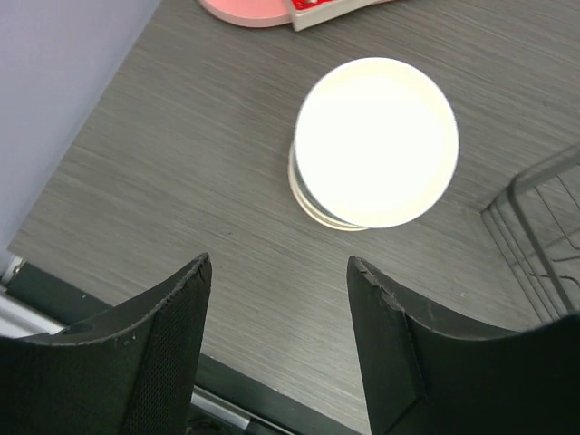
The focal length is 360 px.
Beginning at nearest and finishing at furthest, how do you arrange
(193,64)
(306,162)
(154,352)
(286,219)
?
(154,352) < (306,162) < (286,219) < (193,64)

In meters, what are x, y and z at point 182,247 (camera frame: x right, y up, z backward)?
(-0.118, -0.031, -0.389)

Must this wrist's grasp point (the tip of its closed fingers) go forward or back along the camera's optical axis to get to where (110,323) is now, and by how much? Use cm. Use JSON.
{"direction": "back", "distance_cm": 7.1}

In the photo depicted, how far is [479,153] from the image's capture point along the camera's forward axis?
40.6 centimetres

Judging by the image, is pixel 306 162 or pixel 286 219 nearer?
pixel 306 162

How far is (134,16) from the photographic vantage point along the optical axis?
1.424ft

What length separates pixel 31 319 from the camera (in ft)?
1.243

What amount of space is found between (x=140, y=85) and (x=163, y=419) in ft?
1.383

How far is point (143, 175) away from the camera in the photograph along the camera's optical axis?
0.403 m

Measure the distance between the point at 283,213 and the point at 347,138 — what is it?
15.4 cm

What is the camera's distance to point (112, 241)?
15.39 inches

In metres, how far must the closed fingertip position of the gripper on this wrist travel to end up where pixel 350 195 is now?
0.116

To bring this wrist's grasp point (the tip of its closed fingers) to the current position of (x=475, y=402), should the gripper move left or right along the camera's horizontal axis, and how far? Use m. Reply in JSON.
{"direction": "right", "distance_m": 0.034}

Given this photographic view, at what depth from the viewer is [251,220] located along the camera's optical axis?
0.394 m

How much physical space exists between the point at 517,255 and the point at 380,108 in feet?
0.831

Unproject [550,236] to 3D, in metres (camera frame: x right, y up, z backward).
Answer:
(0.287, -0.019, -0.389)

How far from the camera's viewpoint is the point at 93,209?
1.302 feet

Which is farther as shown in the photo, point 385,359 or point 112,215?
point 112,215

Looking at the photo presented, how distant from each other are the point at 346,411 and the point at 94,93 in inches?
18.11

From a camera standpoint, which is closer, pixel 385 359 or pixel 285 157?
pixel 385 359

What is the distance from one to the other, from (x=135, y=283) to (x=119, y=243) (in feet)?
0.158

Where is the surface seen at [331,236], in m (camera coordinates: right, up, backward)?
(0.044, -0.018, -0.390)

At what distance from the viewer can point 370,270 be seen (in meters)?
0.125

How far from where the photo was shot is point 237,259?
38.6 cm

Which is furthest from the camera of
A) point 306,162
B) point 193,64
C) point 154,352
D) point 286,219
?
point 193,64

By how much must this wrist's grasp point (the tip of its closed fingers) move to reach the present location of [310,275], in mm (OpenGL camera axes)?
(24, -42, -234)

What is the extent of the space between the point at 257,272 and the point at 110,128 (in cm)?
24.2
